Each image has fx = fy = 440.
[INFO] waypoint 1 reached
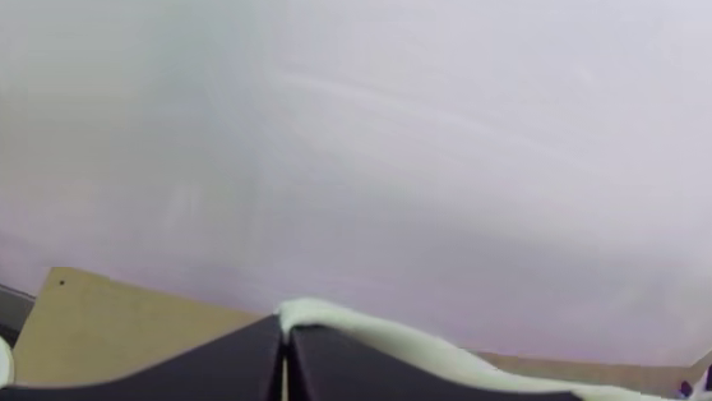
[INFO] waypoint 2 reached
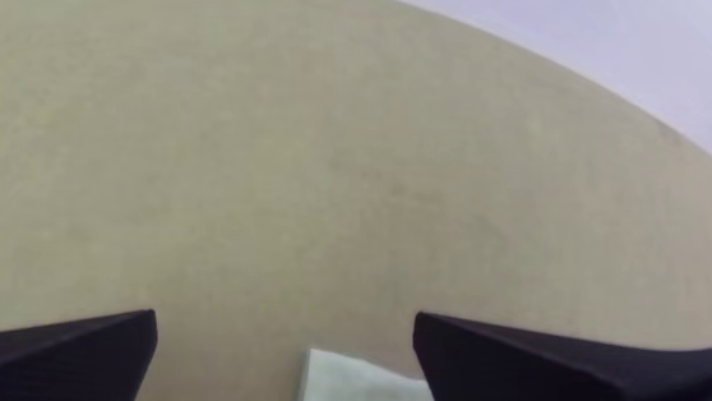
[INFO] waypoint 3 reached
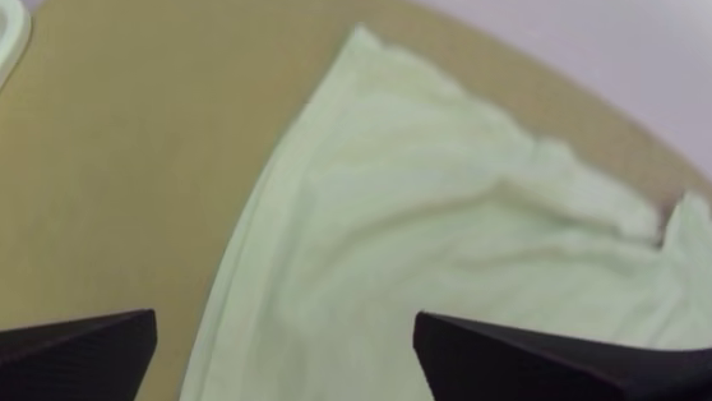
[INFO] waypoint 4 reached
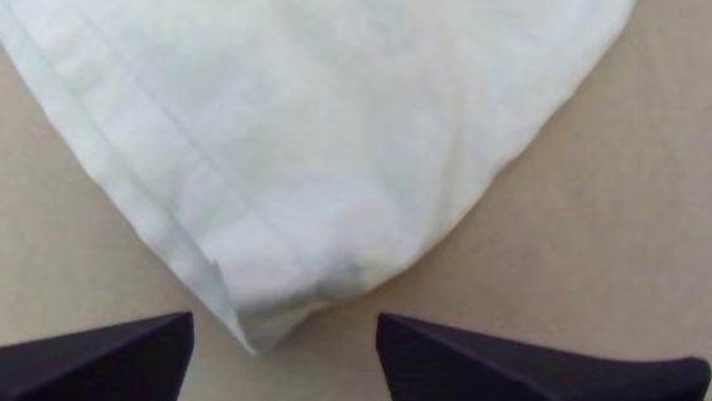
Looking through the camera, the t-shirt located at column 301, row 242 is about 5.1 inches away.
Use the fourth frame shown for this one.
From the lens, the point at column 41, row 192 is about 5.1 inches away.
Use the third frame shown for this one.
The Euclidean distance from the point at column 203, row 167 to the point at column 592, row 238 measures 12.3 inches.
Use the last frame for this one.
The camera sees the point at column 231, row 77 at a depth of 5.3 inches.
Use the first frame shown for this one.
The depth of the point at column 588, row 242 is 22.7 inches.
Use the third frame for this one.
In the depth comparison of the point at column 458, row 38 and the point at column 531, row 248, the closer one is the point at column 531, row 248.
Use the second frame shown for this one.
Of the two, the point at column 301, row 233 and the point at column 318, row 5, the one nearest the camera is the point at column 301, row 233.
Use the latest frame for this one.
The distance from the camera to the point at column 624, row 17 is 5.8 inches.
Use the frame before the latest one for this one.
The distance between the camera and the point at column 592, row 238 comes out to 13.4 inches.
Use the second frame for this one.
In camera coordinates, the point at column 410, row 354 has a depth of 6.5 inches.
